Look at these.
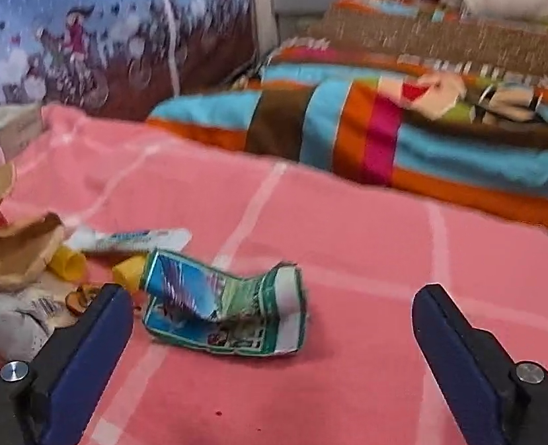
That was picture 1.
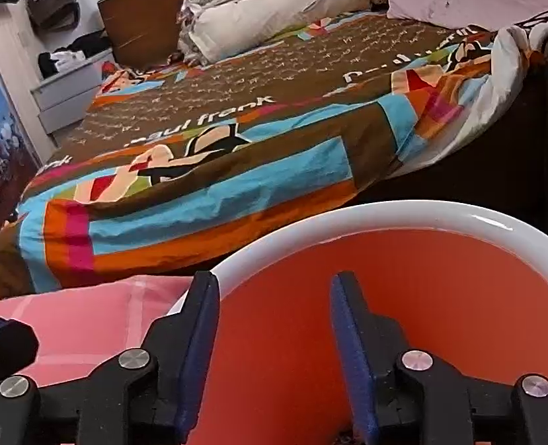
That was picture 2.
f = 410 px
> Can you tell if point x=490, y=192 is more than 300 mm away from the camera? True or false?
true
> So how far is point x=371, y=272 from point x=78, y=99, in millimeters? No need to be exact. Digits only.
2062
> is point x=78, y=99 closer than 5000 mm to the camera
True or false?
true
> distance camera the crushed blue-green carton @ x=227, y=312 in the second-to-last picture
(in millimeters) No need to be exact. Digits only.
151
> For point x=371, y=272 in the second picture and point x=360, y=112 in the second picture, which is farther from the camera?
point x=360, y=112 in the second picture
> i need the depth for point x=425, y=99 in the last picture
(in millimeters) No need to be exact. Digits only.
553
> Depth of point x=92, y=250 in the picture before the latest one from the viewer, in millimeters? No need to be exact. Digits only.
203
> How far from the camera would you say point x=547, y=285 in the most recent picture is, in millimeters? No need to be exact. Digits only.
208
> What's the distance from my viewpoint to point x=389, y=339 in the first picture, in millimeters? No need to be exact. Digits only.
156
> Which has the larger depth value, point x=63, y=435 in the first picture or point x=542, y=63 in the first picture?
point x=542, y=63 in the first picture
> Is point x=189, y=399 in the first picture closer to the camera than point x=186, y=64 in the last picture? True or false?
true
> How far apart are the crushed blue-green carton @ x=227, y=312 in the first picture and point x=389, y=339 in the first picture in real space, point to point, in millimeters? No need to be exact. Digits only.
65
